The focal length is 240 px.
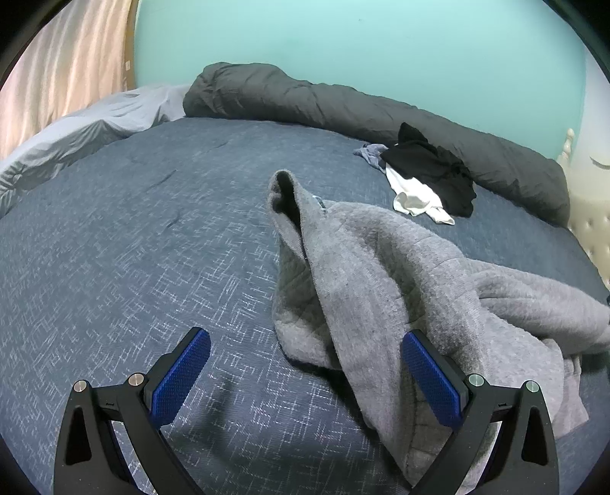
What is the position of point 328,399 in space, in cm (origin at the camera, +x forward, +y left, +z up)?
(14.9, -1.6, -10.3)

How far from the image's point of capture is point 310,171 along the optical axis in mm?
444

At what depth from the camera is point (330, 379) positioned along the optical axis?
16.2 centimetres

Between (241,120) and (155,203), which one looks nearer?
(155,203)

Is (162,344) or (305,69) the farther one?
(305,69)

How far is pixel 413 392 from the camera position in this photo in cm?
10.3

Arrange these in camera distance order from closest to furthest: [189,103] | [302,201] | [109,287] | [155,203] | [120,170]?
[302,201] → [109,287] → [155,203] → [120,170] → [189,103]

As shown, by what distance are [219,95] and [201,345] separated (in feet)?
3.053

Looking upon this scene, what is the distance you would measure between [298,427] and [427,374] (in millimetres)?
102

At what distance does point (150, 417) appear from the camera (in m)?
0.046

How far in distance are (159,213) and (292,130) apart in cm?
57.0

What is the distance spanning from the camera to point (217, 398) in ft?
0.444

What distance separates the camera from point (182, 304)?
0.593 ft

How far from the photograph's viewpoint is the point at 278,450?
0.116 metres

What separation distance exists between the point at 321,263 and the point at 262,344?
89 mm

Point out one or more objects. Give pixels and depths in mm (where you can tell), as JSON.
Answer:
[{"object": "pale sheet", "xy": [76, 130]}, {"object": "rolled dark duvet", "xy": [362, 110], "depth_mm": 670}, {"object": "blue bedspread", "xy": [134, 248], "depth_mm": 214}, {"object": "grey fleece garment", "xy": [381, 274], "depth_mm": 131}]

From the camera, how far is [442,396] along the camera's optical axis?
0.064 metres

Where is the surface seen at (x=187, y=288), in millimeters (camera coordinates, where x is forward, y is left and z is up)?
(193, 108, -27)
